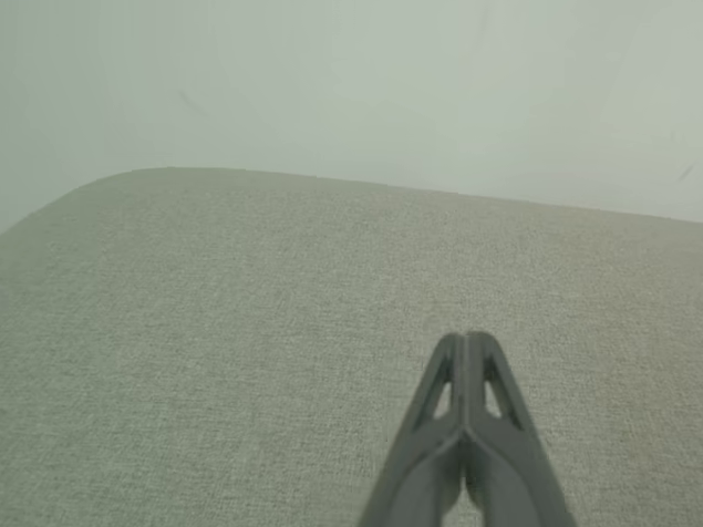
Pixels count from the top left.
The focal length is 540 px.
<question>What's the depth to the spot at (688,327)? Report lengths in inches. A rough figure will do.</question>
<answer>11</answer>
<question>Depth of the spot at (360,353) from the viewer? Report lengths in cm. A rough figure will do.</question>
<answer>27</answer>
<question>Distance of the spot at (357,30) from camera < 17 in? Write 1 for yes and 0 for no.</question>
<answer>0</answer>
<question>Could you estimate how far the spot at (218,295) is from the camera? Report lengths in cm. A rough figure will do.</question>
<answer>33</answer>
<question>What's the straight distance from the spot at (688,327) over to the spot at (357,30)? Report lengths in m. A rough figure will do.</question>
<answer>0.45</answer>
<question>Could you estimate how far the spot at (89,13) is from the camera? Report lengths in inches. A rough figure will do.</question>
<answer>25</answer>
